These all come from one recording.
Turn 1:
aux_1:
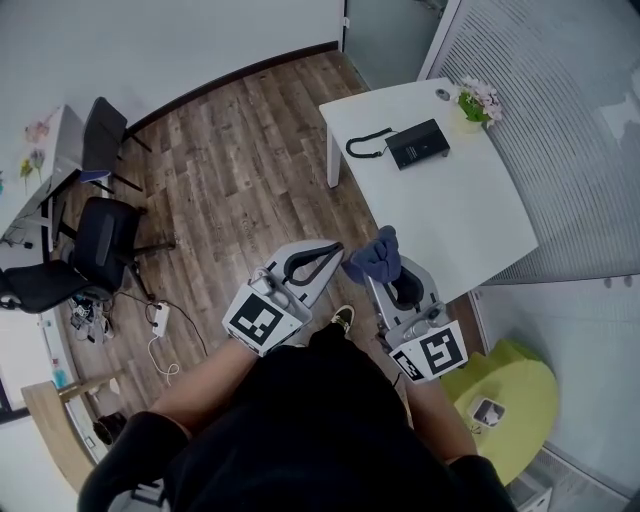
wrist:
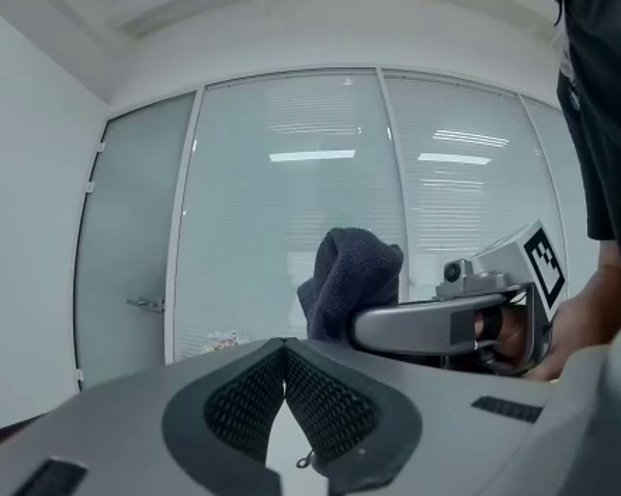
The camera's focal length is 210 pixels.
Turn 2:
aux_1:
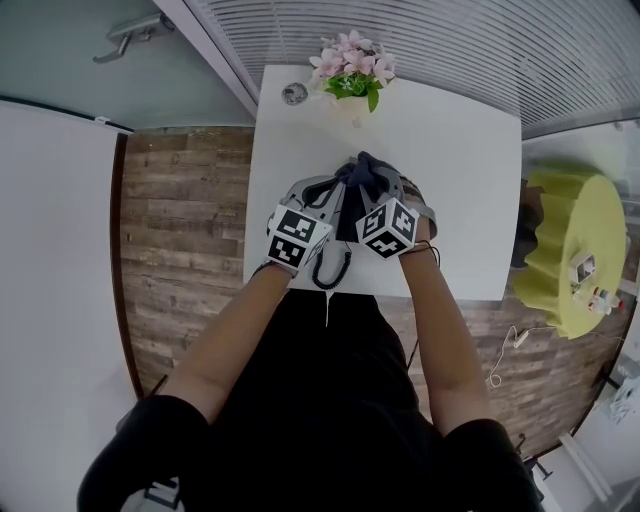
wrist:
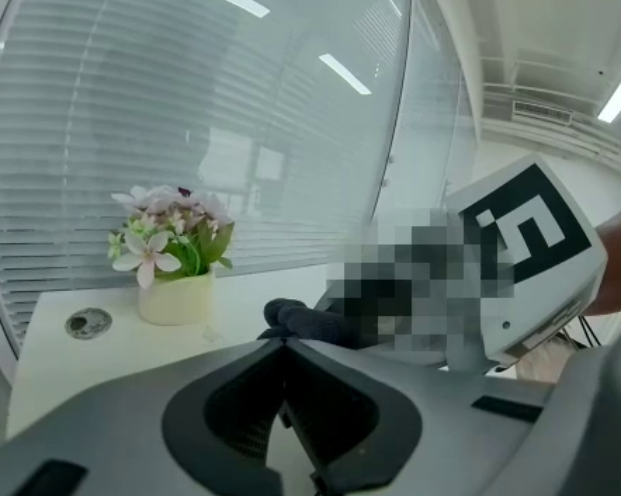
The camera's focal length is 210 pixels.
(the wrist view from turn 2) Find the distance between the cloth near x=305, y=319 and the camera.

14.5 cm.

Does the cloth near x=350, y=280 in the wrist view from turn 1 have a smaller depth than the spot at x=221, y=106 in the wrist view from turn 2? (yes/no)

Yes.

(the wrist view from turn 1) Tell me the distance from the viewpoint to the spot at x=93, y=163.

102.5 cm.

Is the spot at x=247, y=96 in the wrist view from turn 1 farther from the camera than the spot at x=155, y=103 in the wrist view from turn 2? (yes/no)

Yes.

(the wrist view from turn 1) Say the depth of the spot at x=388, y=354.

10.9 cm.

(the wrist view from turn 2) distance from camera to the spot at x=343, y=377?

7.2 cm.

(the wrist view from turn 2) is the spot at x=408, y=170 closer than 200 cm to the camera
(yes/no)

Yes.

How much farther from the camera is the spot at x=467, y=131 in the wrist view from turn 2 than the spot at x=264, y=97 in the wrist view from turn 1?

71.2 cm.

